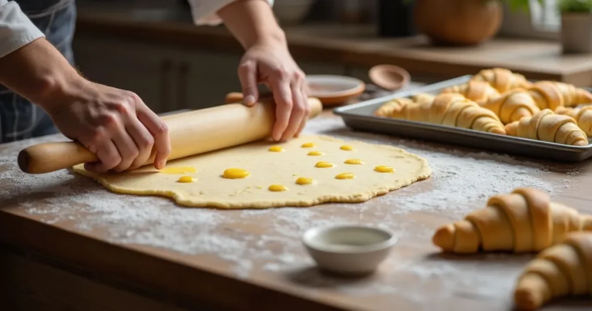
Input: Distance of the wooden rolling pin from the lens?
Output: That's 1.44 m.
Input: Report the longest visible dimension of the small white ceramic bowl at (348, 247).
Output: Roughly 0.08 m.
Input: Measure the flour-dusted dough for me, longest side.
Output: 0.43 m or so.
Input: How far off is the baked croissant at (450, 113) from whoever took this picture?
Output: Around 1.57 m.
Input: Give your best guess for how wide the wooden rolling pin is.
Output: It's about 0.05 m across.
